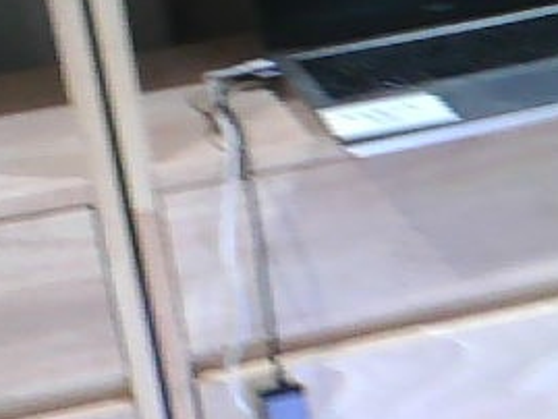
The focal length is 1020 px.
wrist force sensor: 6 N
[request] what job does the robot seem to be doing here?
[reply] hard to tell, no clear task visible
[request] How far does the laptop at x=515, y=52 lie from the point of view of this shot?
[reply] 78.5 centimetres
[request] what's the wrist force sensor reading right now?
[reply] 6 N
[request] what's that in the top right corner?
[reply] part of a laptop
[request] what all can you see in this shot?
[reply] there's part of a laptop, a couple of thin cables or straps, something small and bluish, and pale wooden surfaces with an upright strip on the left.
